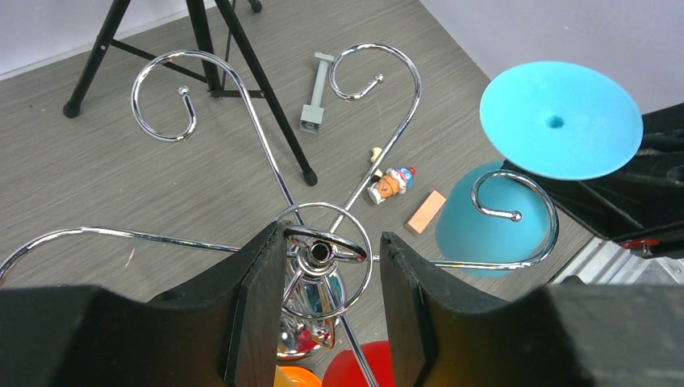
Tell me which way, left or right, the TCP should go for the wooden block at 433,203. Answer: right
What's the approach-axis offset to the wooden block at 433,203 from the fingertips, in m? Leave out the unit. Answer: 0.253
